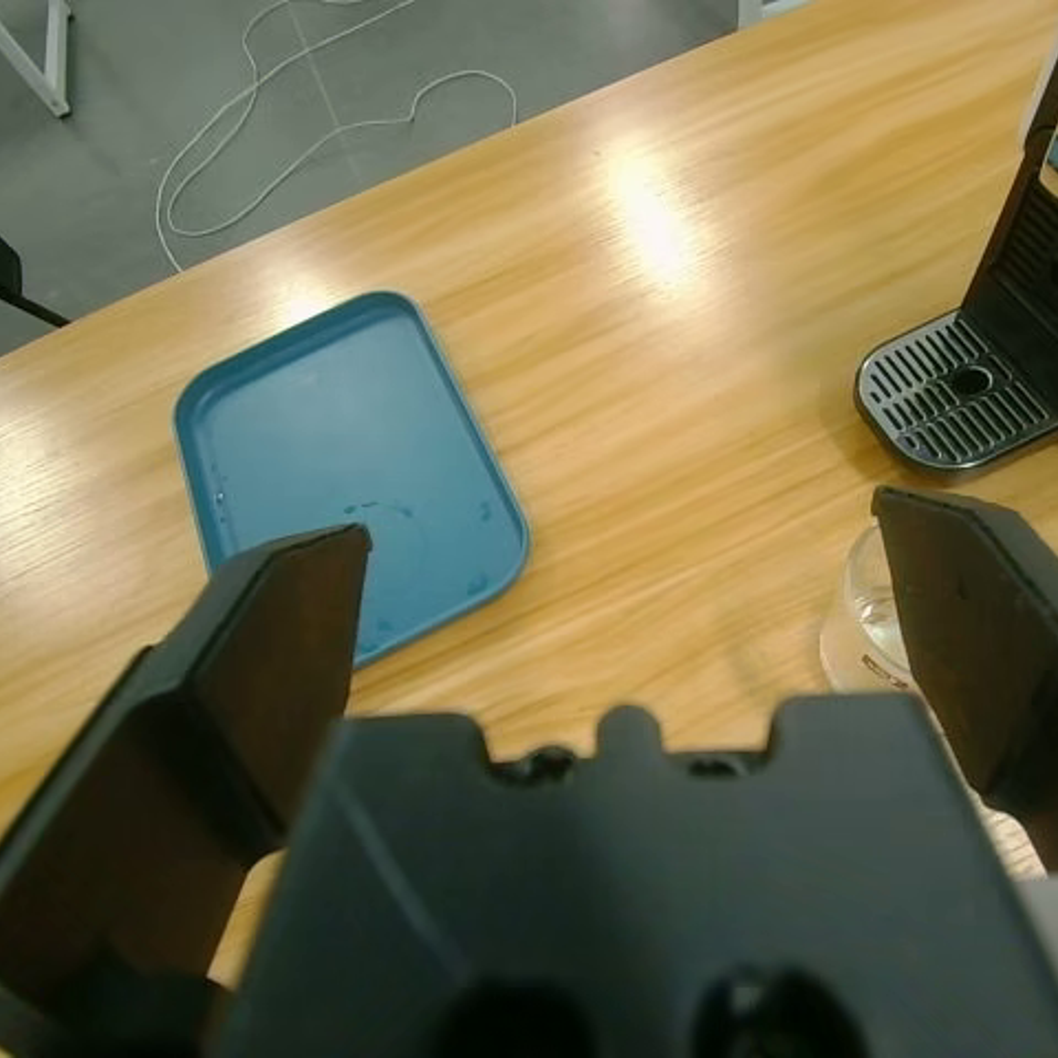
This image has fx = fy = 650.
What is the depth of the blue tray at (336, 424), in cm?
36.8
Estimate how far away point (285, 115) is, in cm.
178.8
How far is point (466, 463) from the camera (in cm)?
37.9
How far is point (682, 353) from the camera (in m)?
0.392
